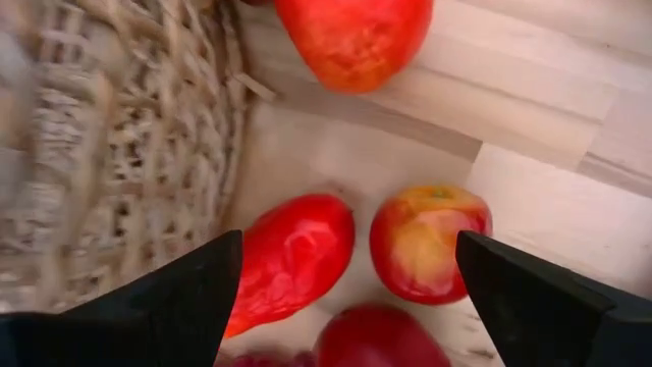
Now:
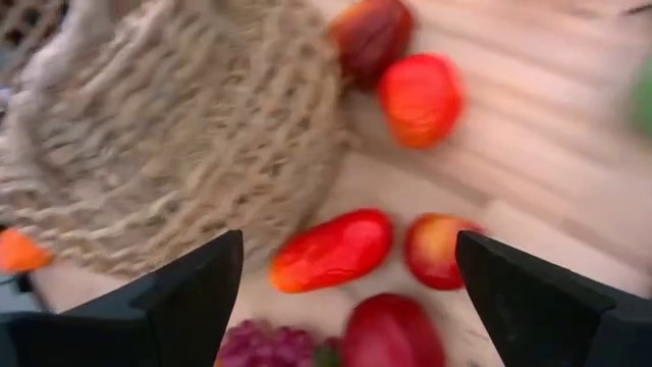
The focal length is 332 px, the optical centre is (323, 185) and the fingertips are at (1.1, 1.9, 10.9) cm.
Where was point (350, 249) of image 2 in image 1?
[301, 267]
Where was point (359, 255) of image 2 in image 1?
[314, 272]
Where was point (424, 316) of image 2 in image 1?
[414, 324]
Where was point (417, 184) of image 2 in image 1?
[368, 137]
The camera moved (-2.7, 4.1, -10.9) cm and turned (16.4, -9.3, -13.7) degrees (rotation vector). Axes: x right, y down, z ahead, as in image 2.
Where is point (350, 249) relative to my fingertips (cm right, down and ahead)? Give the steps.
Match in image 1: (301, 267)
Lens distortion: small
Without the rotation = (301, 267) rotated by (-16.4, 9.3, 13.7) degrees = (322, 375)
Disparity in y = 375 - 249 = 126 px
Pixels from centre = 375 - 185 = 190 px
Depth = (focal length · move down - pixels from centre · move ahead) / disparity = (332 · 4.1 - 190 · (-10.9)) / 126 = (1361.2 - (-2071)) / 126 = 3432.2 / 126 = 27.2 cm
Right of the camera = (x - centre x) · depth / focal length = (350 - 323) · 27.2 / 332 = 2.2 cm
Down from the camera = (y - centre y) · depth / focal length = (249 - 185) · 27.2 / 332 = 5.2 cm
From the fingertips = (right, down, depth) - fingertips = (2.2, 5.2, 27.2) - (1.1, 1.9, 10.9) = (1.1, 3.3, 16.3) cm
Would closing now pinch that exact spot? no
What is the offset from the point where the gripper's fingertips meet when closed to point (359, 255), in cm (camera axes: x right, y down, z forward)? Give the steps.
Match in image 1: (314, 272)
Lens distortion: small
Without the rotation = (314, 272) rotated by (-16.4, 9.3, 13.7) degrees = (335, 386)
Disparity in y = 386 - 255 = 131 px
Pixels from centre = 386 - 185 = 201 px
Depth = (focal length · move down - pixels from centre · move ahead) / disparity = (332 · 4.1 - 201 · (-10.9)) / 131 = (1361.2 - (-2190.9)) / 131 = 3552.1 / 131 = 27.1 cm
Right of the camera = (x - centre x) · depth / focal length = (359 - 323) · 27.1 / 332 = 2.9 cm
Down from the camera = (y - centre y) · depth / focal length = (255 - 185) · 27.1 / 332 = 5.7 cm
From the fingertips = (right, down, depth) - fingertips = (2.9, 5.7, 27.1) - (1.1, 1.9, 10.9) = (1.8, 3.8, 16.2) cm
Would closing now pinch that exact spot? no
